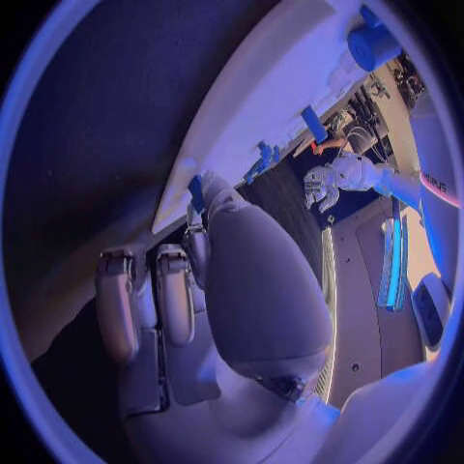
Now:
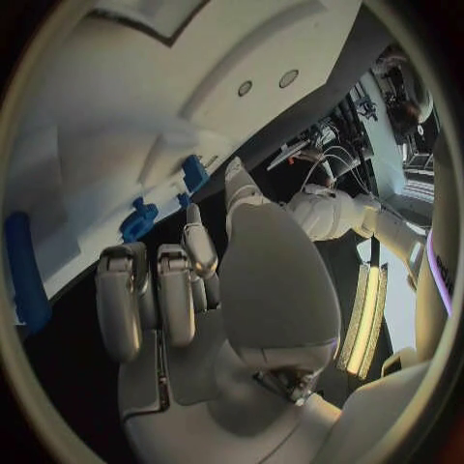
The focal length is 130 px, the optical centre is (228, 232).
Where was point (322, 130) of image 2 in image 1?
[341, 114]
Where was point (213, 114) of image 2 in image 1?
[317, 111]
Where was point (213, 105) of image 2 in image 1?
[320, 109]
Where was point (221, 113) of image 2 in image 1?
[318, 111]
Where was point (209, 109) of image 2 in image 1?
[318, 110]
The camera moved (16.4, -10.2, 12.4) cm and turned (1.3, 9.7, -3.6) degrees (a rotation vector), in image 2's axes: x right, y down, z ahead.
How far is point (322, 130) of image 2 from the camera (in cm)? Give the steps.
Same point in image 1: (341, 114)
Lens distortion: too large to triangulate
Depth ≈ 83.2 cm
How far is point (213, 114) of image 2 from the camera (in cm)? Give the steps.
Same point in image 1: (317, 111)
Lens distortion: too large to triangulate
Depth ≈ 8.3 cm
